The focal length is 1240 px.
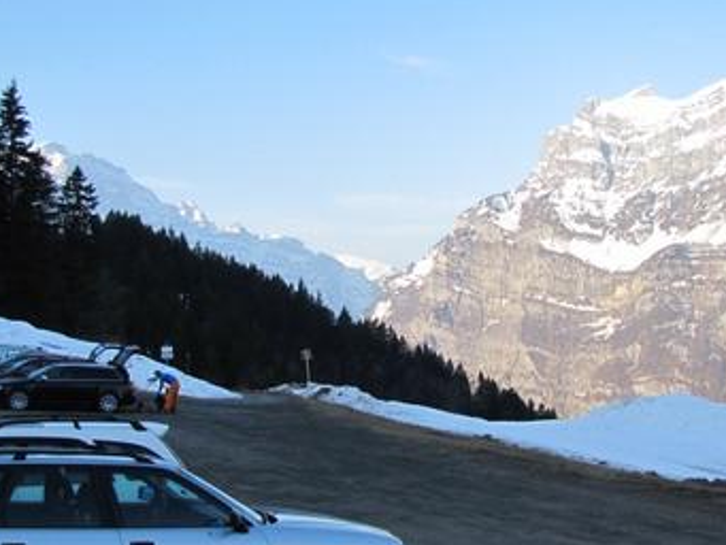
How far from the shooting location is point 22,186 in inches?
3037

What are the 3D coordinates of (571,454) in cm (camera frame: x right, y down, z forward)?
(456, 398, 2686)

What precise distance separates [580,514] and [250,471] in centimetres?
624

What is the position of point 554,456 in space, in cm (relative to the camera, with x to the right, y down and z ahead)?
(411, 395, 2637)

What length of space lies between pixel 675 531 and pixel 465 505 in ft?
10.7

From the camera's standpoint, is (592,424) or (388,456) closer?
(388,456)

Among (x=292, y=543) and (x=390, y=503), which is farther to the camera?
(x=390, y=503)

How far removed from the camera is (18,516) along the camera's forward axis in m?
8.31

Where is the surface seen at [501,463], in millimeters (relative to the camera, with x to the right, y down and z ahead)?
(2805, 3864, 24914)

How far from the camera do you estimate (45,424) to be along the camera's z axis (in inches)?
503

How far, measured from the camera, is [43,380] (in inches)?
1307

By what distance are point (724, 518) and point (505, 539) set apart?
481 centimetres

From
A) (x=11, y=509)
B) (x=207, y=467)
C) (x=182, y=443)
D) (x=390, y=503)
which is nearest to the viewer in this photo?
(x=11, y=509)

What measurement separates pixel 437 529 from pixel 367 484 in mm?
4682

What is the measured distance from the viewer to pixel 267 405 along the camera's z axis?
4253 cm

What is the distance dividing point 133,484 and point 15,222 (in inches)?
2754

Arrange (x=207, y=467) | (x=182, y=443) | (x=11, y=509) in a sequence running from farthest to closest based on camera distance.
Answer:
(x=182, y=443), (x=207, y=467), (x=11, y=509)

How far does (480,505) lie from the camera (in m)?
18.6

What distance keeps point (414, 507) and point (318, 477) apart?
3.53m

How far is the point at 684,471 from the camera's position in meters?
24.7

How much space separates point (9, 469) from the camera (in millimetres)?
8423

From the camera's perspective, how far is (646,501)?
19.9 meters

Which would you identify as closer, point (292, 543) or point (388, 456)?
point (292, 543)
